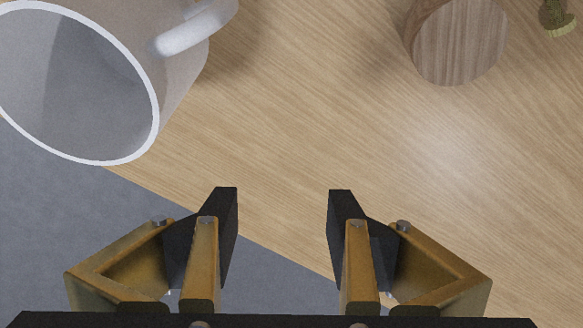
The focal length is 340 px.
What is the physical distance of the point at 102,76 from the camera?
0.221 meters

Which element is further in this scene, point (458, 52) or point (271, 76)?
point (271, 76)

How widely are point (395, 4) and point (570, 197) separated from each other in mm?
225

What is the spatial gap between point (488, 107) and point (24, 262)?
2.105 meters

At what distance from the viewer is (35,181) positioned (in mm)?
1312

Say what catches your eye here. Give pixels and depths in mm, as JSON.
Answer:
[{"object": "mug", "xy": [93, 78], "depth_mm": 214}, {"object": "bolt", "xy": [558, 20], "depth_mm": 191}, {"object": "cylinder", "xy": [455, 38], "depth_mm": 178}]

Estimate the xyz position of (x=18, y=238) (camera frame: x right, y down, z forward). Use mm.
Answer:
(-1241, 338, 1547)

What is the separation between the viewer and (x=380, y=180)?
0.284m

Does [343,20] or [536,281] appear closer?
[343,20]

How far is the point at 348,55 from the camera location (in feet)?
0.723

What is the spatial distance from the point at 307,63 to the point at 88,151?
0.458 ft

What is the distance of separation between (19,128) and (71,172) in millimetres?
1305

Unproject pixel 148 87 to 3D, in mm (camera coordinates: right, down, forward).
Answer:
(-61, -33, 146)

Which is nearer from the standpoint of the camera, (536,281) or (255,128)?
(255,128)

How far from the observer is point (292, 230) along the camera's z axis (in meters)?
0.330

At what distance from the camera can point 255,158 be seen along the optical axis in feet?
0.912

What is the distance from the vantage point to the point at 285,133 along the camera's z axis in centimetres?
26.1

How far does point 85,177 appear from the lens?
4.200 ft
